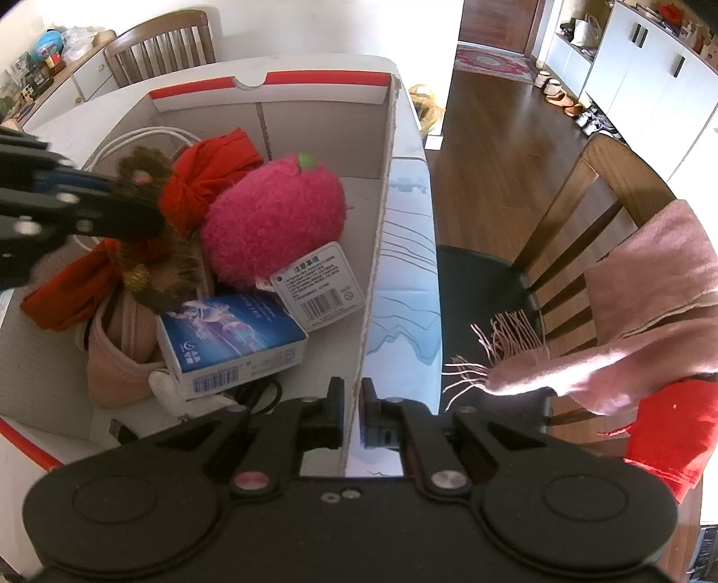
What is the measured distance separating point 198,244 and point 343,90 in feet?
0.474

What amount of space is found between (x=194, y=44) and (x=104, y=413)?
48.56 inches

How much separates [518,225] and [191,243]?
4.317 ft

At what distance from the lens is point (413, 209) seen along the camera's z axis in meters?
0.278

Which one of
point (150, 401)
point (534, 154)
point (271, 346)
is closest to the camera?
point (271, 346)

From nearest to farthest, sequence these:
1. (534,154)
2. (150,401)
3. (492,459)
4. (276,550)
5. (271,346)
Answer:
(276,550) < (492,459) < (271,346) < (150,401) < (534,154)

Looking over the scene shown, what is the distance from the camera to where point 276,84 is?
0.199 metres

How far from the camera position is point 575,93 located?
1685mm

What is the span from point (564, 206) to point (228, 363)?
54.0 centimetres

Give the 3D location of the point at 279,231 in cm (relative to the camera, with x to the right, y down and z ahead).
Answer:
(-4.0, -3.8, 16.8)

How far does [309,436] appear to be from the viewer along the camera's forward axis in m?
0.085

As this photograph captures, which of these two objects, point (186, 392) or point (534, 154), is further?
point (534, 154)

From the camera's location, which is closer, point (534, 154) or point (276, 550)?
point (276, 550)

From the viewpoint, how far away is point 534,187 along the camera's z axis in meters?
1.318

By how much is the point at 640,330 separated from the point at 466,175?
3.999ft

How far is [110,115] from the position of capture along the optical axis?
393 millimetres

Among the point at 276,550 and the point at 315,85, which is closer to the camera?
the point at 276,550

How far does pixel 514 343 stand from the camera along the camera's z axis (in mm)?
541

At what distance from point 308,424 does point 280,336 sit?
0.097 m

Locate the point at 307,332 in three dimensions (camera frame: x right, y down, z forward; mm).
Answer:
(-29, 16, 197)

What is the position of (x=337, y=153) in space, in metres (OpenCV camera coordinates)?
(-0.015, -0.127, 0.258)

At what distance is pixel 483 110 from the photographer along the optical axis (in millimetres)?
1591

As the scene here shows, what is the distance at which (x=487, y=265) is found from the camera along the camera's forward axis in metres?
0.619
